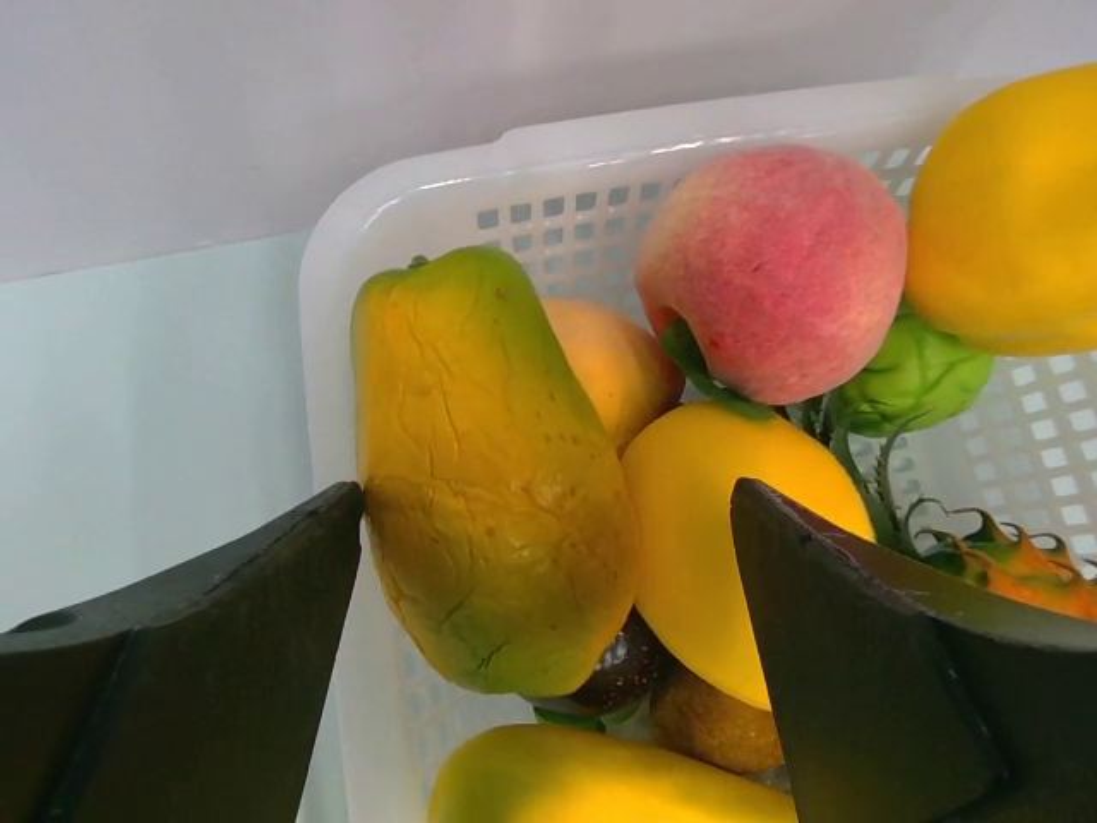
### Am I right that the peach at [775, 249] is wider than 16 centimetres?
Nope

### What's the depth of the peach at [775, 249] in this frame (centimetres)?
16.4 centimetres

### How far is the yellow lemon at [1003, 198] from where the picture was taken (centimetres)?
17.1 centimetres

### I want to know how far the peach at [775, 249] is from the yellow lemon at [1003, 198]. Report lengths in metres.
0.064 metres

